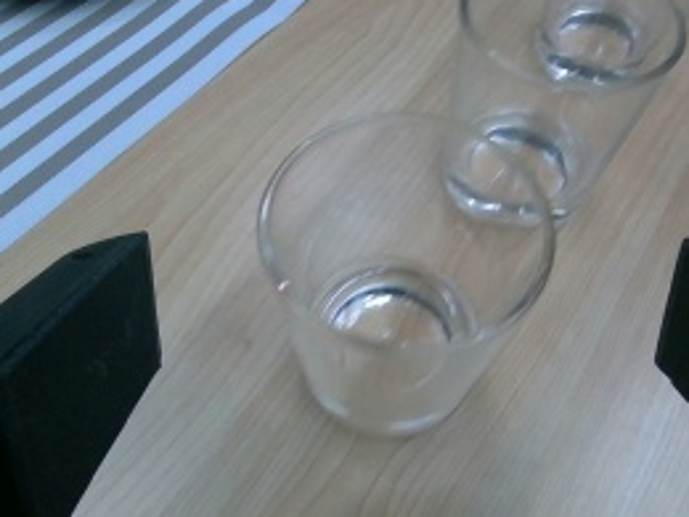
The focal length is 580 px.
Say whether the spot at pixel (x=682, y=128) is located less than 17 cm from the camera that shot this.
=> Nope.
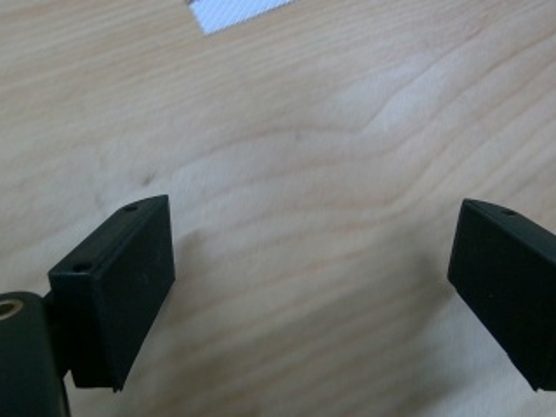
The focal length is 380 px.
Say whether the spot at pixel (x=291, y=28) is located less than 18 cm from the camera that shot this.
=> Yep.
